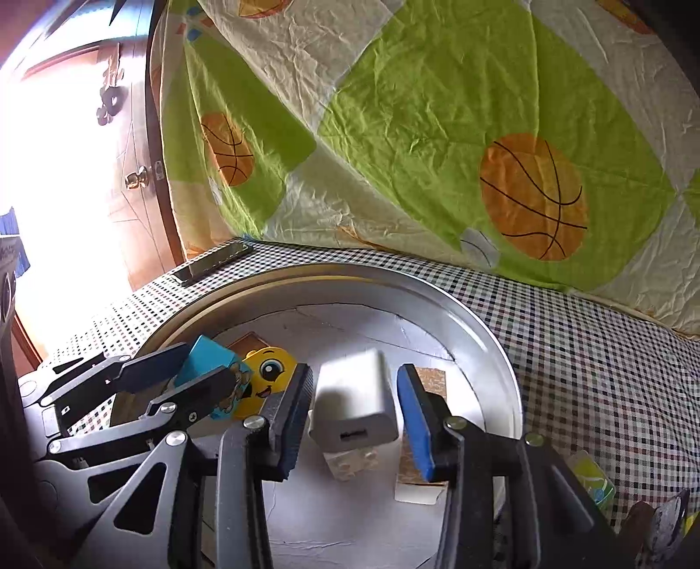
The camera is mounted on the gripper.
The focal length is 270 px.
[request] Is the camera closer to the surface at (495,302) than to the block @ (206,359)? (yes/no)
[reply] no
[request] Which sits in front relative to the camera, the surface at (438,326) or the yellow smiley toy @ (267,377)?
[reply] the yellow smiley toy @ (267,377)
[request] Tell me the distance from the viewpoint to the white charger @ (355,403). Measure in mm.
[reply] 101 millimeters
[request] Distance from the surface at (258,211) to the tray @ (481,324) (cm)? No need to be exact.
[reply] 43 centimeters
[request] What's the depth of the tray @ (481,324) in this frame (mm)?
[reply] 167 millimeters
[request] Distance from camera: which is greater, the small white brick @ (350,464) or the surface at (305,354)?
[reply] the surface at (305,354)
